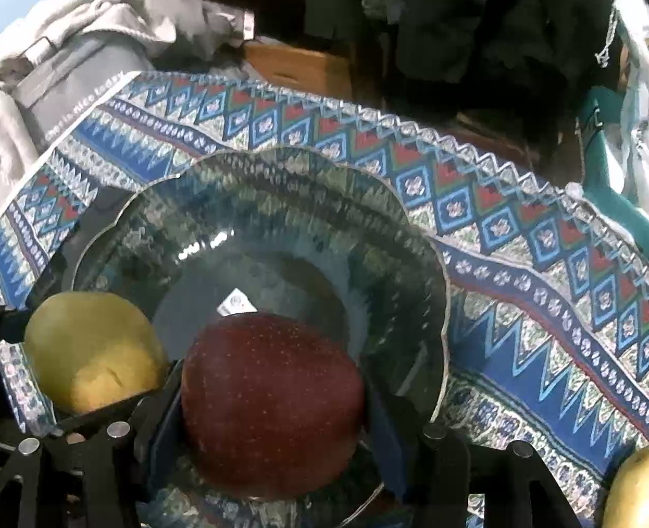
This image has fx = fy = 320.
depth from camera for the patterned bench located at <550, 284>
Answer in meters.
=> Estimated at 0.163 m.
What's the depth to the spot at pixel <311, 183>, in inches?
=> Looks like 7.9 in.
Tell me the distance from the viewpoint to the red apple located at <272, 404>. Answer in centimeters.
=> 8.0 cm or so.
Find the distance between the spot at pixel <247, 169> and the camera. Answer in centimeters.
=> Its depth is about 21.5 cm.
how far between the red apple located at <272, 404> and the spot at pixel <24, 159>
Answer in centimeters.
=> Approximately 50.1 cm.
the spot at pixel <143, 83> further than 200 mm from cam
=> Yes.
